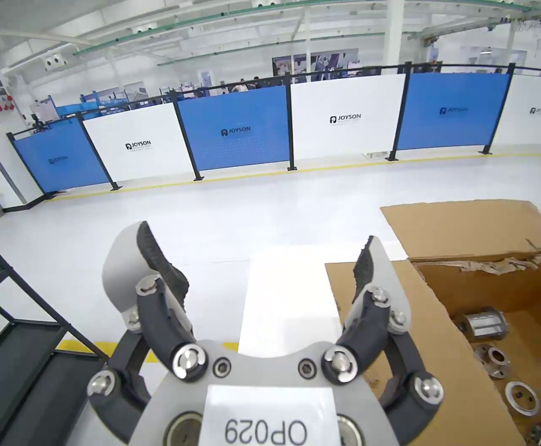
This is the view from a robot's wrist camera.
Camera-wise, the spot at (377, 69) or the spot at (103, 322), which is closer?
That's the spot at (103, 322).
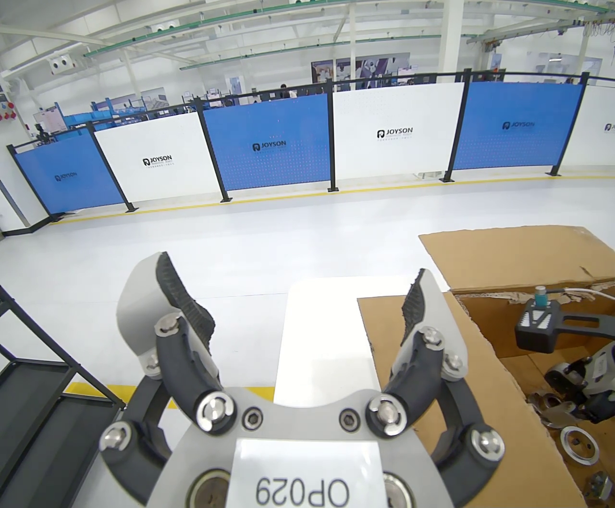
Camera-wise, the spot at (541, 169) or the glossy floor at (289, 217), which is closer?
That's the glossy floor at (289, 217).
